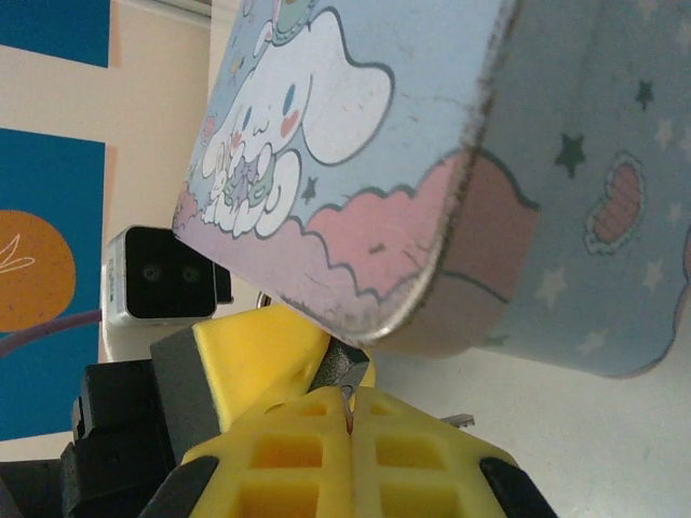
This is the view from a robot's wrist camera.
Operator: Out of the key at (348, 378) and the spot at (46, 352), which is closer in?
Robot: key at (348, 378)
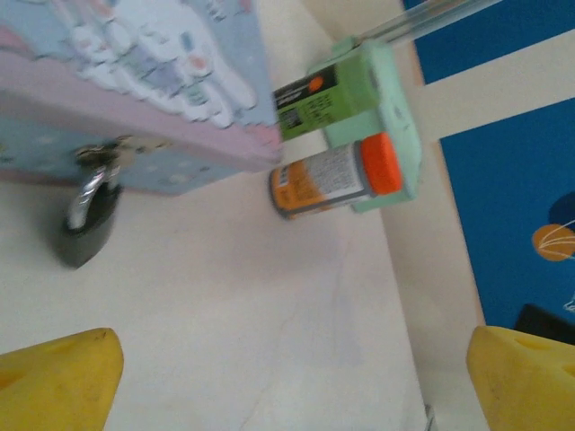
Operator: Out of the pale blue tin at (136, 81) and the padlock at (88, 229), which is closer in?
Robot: pale blue tin
